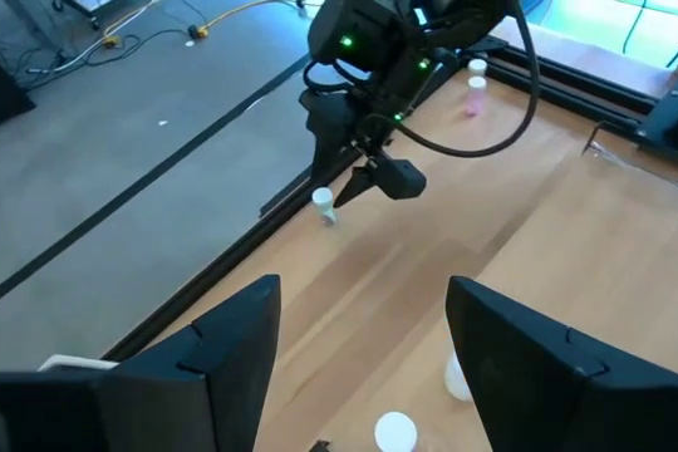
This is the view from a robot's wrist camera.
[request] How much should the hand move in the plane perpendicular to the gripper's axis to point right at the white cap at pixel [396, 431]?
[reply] That's 33mm right and 151mm down.
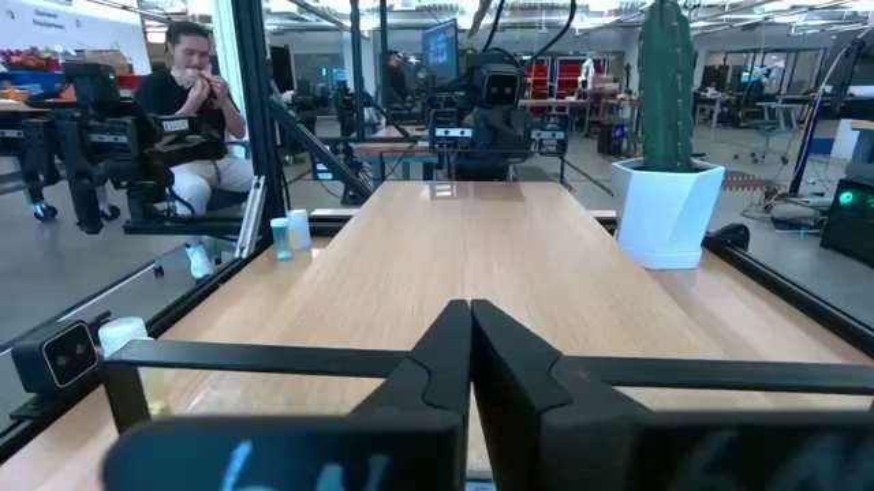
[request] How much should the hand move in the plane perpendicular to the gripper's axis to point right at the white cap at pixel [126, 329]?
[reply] That's 269mm left and 139mm down.
